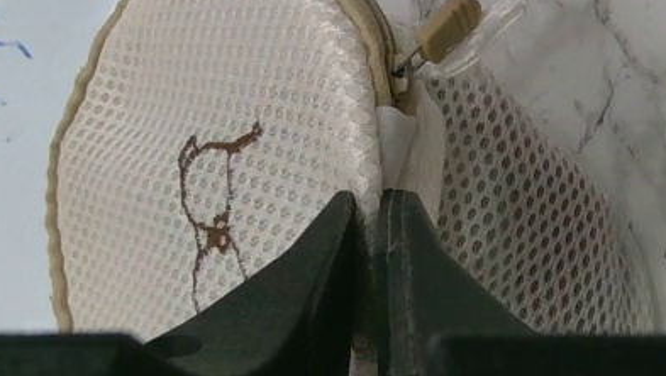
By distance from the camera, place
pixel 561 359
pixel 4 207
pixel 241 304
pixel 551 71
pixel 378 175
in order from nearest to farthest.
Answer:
pixel 561 359, pixel 241 304, pixel 378 175, pixel 551 71, pixel 4 207

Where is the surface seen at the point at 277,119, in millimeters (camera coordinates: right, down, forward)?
(-13, -16, 175)

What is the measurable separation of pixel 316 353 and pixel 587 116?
20.6 cm

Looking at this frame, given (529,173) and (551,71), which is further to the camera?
(551,71)

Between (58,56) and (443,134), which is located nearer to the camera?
(443,134)

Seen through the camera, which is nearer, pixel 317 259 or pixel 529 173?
pixel 317 259

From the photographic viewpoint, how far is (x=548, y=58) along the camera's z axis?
265mm

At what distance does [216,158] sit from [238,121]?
1.2cm

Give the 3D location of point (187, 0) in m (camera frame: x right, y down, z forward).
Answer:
(-0.040, -0.052, 0.203)

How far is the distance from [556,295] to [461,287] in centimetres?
12.0

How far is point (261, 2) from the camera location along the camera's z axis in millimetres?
181

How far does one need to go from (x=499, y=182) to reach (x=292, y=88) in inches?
2.36

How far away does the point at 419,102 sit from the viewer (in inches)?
6.08

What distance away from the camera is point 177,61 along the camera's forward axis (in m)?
0.208

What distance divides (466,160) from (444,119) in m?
0.013

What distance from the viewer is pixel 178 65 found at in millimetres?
208

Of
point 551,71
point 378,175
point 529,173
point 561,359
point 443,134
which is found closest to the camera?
point 561,359

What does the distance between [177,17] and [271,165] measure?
0.060 meters

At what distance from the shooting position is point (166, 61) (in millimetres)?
211

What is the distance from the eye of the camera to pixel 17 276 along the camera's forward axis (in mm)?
361

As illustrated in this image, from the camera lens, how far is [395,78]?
0.153 meters

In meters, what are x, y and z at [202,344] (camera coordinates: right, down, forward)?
(-0.013, 0.016, 0.077)

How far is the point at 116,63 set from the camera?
23.0cm
